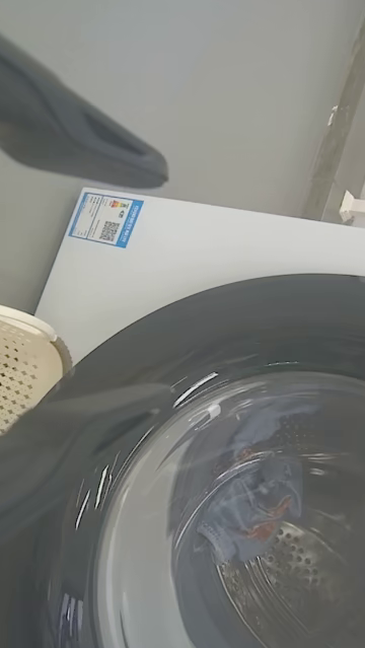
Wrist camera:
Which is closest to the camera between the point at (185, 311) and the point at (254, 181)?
I'd say the point at (185, 311).

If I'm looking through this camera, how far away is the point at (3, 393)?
About 64.7cm.

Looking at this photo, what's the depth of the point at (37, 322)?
52.5cm, roughly.

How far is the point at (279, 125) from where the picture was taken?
It's roughly 116.9cm from the lens.

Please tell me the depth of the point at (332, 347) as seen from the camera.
Maybe 46.7cm.

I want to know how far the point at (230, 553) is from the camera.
53.0cm, roughly.

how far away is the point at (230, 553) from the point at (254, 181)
Around 85.3cm, point to point.

